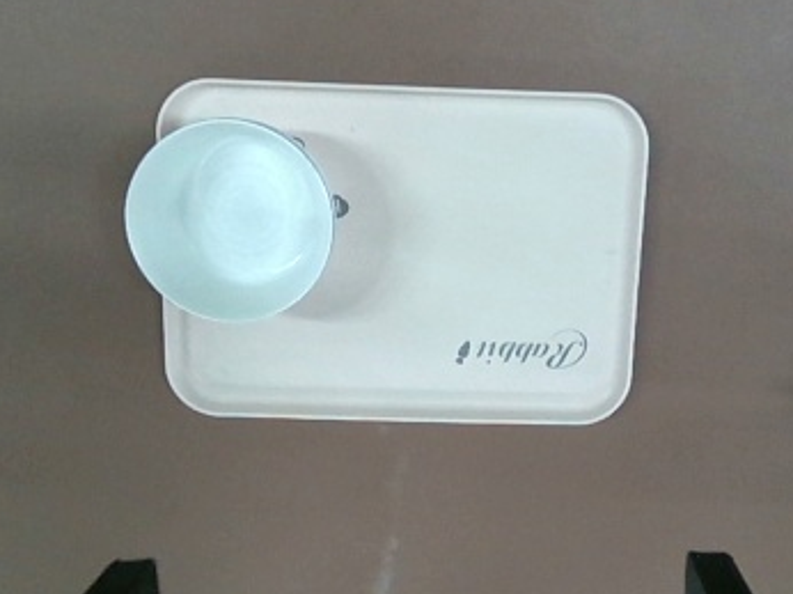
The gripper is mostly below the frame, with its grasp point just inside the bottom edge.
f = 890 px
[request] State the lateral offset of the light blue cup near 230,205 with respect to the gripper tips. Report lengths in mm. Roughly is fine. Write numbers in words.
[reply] left: one hundred forty-eight millimetres
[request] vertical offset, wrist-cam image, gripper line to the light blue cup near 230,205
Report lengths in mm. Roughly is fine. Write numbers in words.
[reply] up: forty-eight millimetres
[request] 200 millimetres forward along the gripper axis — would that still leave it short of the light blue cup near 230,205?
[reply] yes
